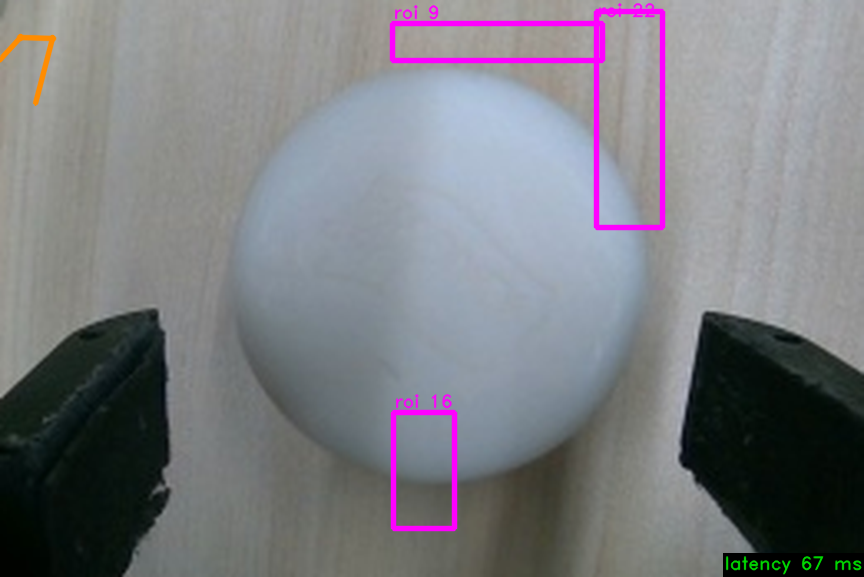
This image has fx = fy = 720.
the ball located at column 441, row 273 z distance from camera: 10.7 cm
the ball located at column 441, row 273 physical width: 6.2 cm
